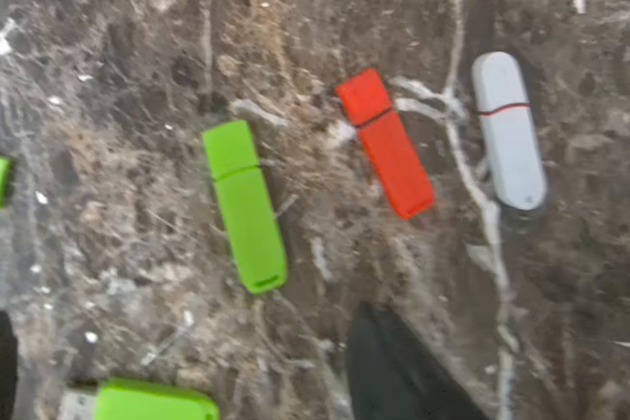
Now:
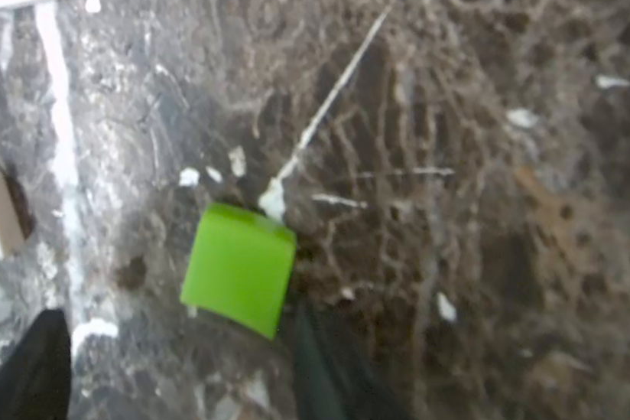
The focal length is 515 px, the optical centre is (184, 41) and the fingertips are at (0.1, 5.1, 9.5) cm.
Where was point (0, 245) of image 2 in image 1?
out of view
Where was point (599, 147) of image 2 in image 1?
[86, 105]
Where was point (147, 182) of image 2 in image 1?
out of view
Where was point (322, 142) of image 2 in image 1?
out of view
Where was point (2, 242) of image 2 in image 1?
out of view
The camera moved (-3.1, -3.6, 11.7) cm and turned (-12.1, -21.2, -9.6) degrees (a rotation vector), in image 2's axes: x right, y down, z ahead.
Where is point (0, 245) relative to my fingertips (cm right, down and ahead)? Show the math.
In image 1: out of view, so can't triangulate
Estimated depth ≈ 10.8 cm
Right of the camera ≈ -3.9 cm
Down from the camera ≈ 4.0 cm
From the fingertips = (right, down, depth) - fingertips = (-3.9, 4.0, 10.8) - (0.1, 5.1, 9.5) = (-4.0, -1.1, 1.3) cm
Between the fingers? no
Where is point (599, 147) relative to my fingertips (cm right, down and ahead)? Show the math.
In image 1: (86, 105)
Lens distortion: small
Without the rotation = (86, 105) rotated by (12.1, 21.2, 9.6) degrees = (279, -6)
Parallax in x = 279 - 599 = -320 px
Pixels from centre = 279 - 184 = 95 px
Depth = (focal length * move right - pixels from centre * move ahead) / parallax = (515 * (-3.1) - 95 * 11.7) / (-320) = (-1596.5 - 1111.5) / (-320) = -2708 / (-320) = 8.5 cm
Right of the camera = (x - centre x) * depth / focal length = (599 - 184) * 8.5 / 515 = 6.8 cm
Down from the camera = (y - centre y) * depth / focal length = (147 - 41) * 8.5 / 515 = 1.7 cm
From the fingertips = (right, down, depth) - fingertips = (6.8, 1.7, 8.5) - (0.1, 5.1, 9.5) = (6.7, -3.4, -1.0) cm
Between the fingers? no
